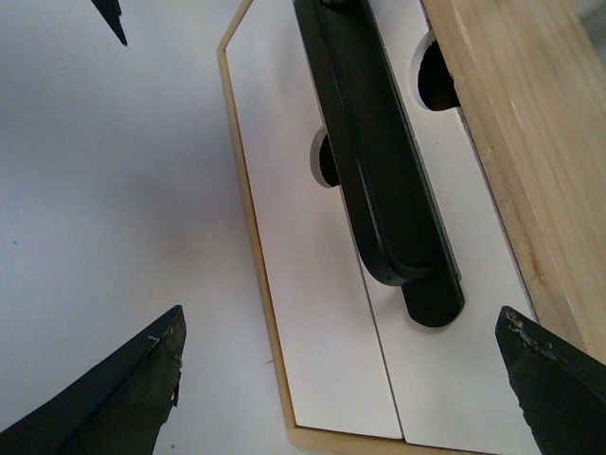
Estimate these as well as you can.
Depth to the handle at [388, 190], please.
About 7 inches
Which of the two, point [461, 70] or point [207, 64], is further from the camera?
Point [207, 64]
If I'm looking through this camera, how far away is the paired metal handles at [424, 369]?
I can't spot any paired metal handles.
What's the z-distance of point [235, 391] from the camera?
About 10 inches
